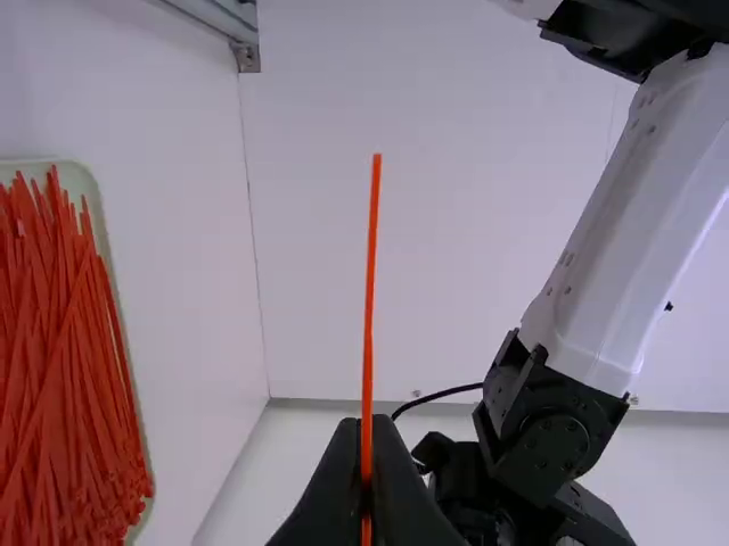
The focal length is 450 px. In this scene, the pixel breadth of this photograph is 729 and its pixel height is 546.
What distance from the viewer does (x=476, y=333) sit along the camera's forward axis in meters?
0.837

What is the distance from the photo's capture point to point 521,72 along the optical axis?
69.0cm

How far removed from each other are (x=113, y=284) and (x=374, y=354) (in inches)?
21.27

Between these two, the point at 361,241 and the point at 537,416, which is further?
the point at 361,241

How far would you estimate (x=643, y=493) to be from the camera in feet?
2.344

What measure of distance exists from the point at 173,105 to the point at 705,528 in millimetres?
941

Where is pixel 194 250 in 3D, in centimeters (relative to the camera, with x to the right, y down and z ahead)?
(-22.6, -3.6, 58.7)

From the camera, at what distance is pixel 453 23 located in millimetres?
678

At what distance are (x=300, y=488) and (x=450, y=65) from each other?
0.717 meters

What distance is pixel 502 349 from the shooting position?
11.98 inches

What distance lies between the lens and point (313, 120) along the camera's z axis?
73.9 centimetres

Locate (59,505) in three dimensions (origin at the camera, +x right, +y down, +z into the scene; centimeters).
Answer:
(-23.5, 17.5, 34.0)

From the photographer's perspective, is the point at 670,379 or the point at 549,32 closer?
the point at 549,32

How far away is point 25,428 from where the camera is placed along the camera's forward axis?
1.019 feet

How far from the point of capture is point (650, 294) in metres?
0.231

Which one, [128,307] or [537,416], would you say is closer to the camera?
[537,416]

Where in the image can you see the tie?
(371, 297)

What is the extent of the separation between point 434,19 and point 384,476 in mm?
753
